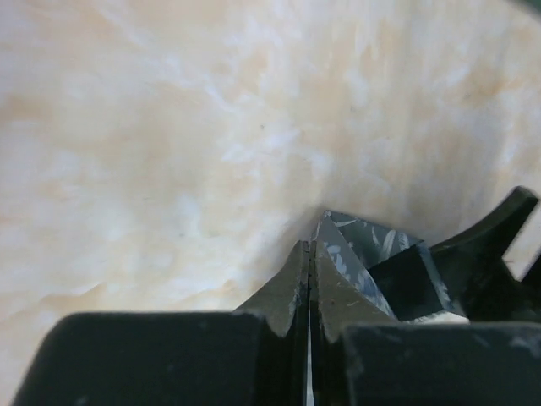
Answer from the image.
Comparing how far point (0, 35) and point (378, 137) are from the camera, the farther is point (378, 137).
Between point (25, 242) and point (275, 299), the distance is 16.5 cm.
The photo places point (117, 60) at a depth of 20.1 cm.
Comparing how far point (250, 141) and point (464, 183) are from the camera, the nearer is point (250, 141).
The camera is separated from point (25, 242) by 19.9 cm.
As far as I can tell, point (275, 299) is 9.1 cm from the camera.
